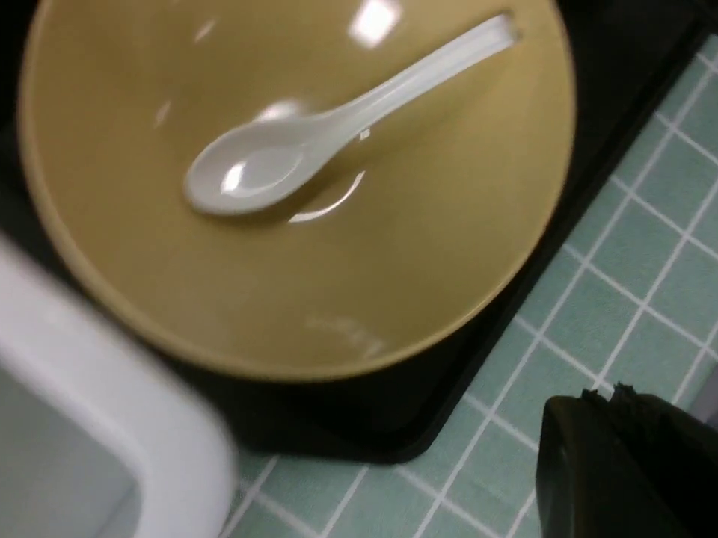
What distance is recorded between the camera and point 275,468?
1.065 feet

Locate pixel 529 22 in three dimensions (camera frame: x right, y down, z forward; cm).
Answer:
(7.6, -11.0, 30.4)

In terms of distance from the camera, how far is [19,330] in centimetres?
18.6

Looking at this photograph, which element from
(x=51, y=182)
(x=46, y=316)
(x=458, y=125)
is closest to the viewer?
(x=46, y=316)

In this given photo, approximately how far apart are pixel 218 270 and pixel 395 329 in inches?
3.47

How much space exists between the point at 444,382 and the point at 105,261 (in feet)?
0.567

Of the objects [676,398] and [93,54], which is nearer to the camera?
[93,54]

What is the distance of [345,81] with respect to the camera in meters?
0.352

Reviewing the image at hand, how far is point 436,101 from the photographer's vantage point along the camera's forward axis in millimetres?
327

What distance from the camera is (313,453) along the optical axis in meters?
0.315

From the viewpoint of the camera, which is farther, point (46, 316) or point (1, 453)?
point (1, 453)

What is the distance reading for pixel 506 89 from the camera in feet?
1.019

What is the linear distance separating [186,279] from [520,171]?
0.500ft

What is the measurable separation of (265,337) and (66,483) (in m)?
0.125

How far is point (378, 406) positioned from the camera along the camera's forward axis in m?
0.336

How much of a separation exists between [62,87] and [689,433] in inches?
10.39

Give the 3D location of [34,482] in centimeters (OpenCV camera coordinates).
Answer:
(-15.0, 9.9, 31.1)

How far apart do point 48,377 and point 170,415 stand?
34mm

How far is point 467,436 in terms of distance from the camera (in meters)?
0.340

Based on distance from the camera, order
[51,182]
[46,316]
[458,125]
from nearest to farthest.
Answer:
[46,316], [51,182], [458,125]

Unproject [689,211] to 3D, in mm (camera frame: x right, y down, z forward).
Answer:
(184, -32, 381)

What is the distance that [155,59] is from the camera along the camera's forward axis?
0.317 m

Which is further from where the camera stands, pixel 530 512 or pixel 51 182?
pixel 530 512
